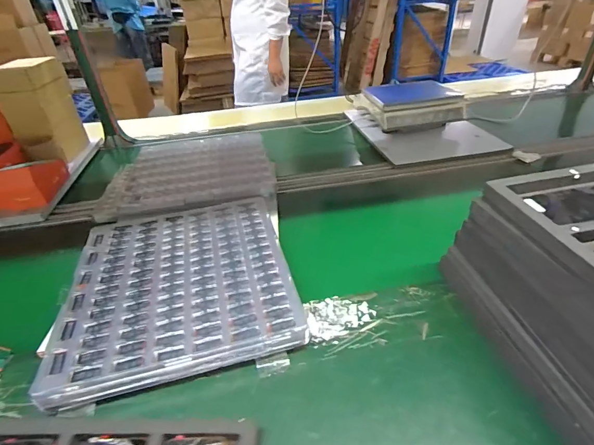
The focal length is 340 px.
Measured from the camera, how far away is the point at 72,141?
1.219 meters

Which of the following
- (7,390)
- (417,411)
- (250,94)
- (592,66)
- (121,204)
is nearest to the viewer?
(417,411)

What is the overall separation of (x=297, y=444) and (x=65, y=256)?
1123 millimetres

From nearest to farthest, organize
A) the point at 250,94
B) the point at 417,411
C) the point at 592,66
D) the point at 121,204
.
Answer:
the point at 417,411 < the point at 121,204 < the point at 592,66 < the point at 250,94

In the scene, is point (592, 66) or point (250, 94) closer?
point (592, 66)

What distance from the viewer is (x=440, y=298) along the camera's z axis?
63.5 cm

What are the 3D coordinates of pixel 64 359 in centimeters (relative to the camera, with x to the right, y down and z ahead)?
(-35.0, 20.6, 51.9)

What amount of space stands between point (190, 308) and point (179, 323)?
0.031 meters

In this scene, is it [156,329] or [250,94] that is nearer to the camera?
[156,329]

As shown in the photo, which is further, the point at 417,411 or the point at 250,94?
the point at 250,94

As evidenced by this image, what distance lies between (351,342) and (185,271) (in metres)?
0.331

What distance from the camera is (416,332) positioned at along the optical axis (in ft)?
1.887

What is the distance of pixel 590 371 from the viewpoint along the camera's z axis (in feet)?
1.336

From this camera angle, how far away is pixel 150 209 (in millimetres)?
898

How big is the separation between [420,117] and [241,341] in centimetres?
98.9

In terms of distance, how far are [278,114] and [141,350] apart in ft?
6.528

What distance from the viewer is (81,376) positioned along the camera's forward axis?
49.4cm

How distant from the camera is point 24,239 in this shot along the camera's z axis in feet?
3.805

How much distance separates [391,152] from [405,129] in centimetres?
12.4

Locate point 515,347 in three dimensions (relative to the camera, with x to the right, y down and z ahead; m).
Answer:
(0.326, 0.186, 0.516)

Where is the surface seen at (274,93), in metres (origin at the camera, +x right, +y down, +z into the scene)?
(-0.144, -0.832, 2.218)

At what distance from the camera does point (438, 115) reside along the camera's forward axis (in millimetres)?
1193

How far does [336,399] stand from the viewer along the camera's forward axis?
483 mm
